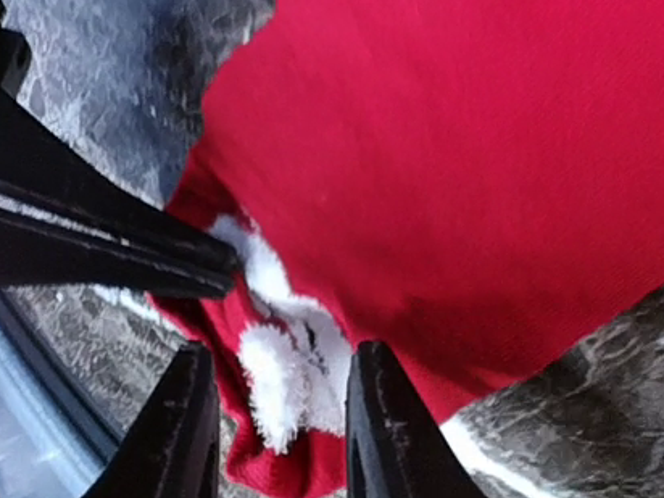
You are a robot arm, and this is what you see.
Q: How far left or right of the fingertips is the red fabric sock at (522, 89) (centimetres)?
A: right 3.4 cm
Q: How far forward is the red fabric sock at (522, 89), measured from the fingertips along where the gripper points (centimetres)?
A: around 1.9 cm
